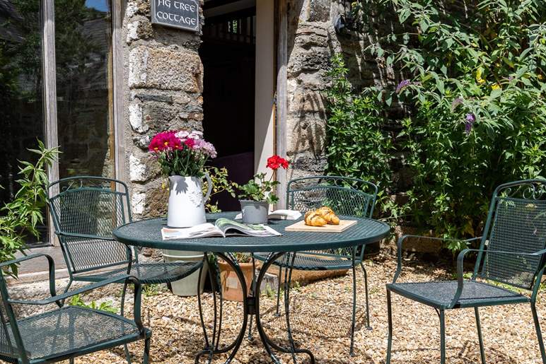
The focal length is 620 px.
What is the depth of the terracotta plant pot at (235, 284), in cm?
410.4
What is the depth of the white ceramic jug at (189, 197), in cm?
253.1
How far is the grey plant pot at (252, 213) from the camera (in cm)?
260.2
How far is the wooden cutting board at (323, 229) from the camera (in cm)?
250.0
